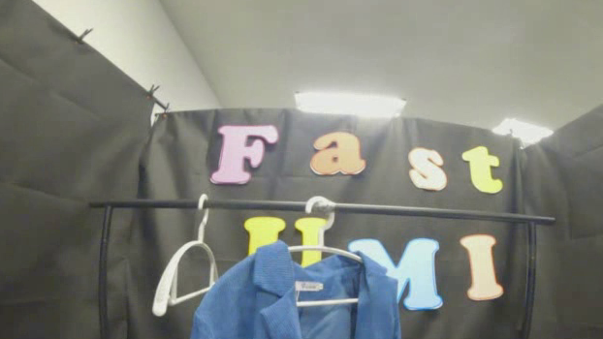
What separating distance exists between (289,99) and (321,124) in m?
2.334

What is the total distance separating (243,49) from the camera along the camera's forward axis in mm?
2776

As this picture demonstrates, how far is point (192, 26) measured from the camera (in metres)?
2.372

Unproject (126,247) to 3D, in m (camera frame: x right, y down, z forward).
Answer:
(-0.722, 0.313, 1.083)

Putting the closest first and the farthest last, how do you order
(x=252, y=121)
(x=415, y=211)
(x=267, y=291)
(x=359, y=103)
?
(x=267, y=291) < (x=415, y=211) < (x=252, y=121) < (x=359, y=103)

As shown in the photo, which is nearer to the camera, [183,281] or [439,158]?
[183,281]

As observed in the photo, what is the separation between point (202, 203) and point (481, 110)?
11.935 feet

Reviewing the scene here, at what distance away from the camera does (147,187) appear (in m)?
1.249

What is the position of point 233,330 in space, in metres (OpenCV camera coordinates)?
(-0.093, 0.228, 0.337)

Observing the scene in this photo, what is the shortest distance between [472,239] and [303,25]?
228.4 cm

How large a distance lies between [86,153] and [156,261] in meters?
0.570

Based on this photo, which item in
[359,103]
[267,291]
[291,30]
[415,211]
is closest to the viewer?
[267,291]

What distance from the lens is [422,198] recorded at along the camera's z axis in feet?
4.184

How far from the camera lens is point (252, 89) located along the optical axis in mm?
3521

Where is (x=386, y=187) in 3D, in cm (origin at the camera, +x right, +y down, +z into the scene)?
(36.9, 8.0, 131.7)

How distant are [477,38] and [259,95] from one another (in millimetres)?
2478

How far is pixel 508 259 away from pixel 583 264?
0.371 m

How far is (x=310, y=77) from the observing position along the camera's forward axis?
3242mm

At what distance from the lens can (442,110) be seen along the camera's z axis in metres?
3.427

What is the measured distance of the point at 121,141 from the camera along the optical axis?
1.224 meters

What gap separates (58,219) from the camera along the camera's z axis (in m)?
0.803

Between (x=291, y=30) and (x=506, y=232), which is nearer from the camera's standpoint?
(x=506, y=232)

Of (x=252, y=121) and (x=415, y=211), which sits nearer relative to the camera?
(x=415, y=211)
